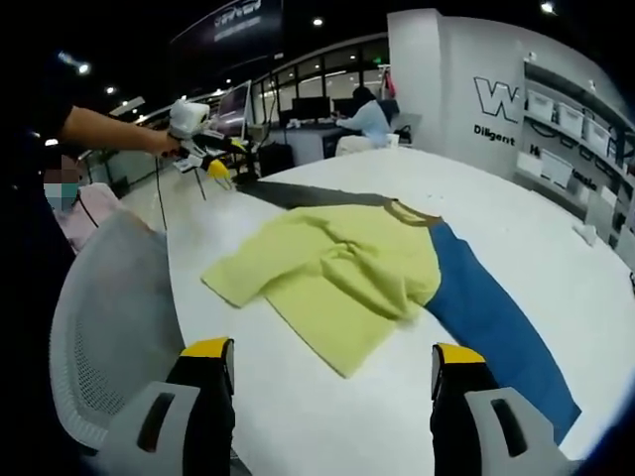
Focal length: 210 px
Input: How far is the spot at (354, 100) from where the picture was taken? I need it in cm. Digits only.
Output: 186.1
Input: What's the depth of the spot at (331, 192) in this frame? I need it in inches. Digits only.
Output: 20.6
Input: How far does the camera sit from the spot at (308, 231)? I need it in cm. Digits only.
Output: 38.1
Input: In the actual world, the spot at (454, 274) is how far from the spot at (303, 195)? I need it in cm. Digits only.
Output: 39.4
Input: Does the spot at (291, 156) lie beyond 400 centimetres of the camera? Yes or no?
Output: No
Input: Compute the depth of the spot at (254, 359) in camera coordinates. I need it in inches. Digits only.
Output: 7.7
